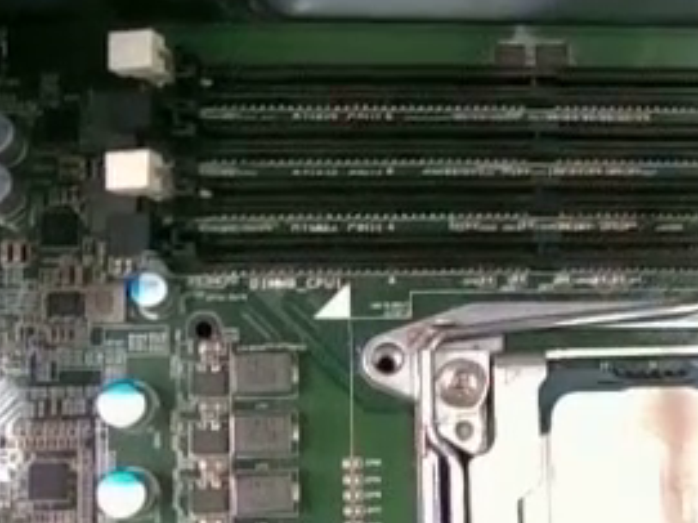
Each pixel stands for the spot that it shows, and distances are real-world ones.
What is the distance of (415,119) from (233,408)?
61 millimetres

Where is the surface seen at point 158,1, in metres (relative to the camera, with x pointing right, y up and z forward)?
(-0.033, 0.045, 0.190)

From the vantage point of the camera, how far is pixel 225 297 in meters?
0.184

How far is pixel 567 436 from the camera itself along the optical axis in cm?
17.0

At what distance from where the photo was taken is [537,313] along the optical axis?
180mm

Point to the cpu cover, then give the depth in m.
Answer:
[642, 325], 0.178 m

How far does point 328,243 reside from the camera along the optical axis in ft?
0.597

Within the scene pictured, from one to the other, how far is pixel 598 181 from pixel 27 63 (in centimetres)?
10.4

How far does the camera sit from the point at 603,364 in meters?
0.175

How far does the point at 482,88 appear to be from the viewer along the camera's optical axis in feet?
0.613

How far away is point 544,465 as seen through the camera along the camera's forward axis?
0.171 m

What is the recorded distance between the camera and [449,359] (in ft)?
0.579

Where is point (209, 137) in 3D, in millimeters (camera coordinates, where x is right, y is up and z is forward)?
(-24, 21, 185)

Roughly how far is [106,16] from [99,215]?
37 millimetres

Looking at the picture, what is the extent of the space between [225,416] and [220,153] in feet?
0.150
